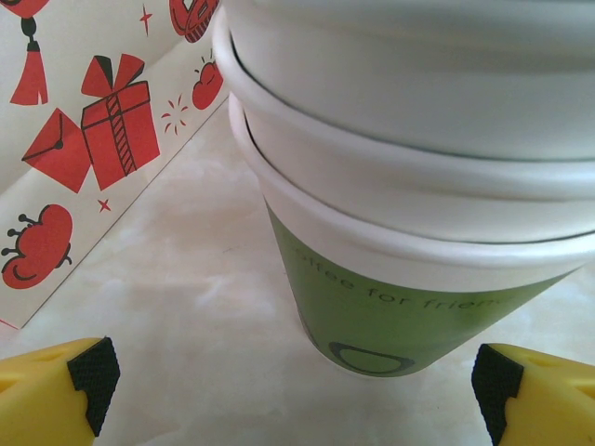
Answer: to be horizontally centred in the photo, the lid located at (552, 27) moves left.
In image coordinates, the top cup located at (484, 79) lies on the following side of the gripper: right.
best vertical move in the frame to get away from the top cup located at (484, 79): down
